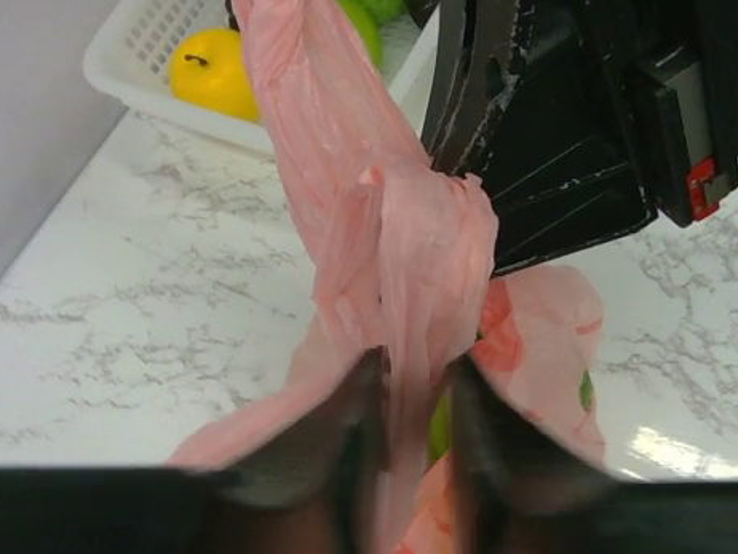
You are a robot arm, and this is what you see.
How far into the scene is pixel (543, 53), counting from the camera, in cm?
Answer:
13.6
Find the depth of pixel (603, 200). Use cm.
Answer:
16.9
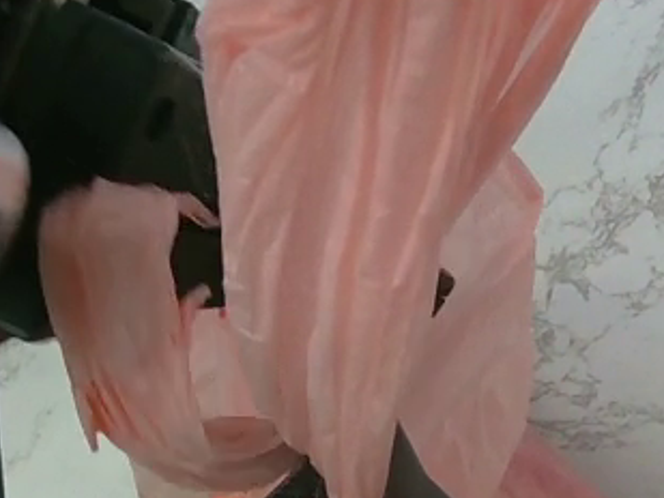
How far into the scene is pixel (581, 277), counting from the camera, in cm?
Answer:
44.0
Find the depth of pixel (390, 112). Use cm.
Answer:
10.3
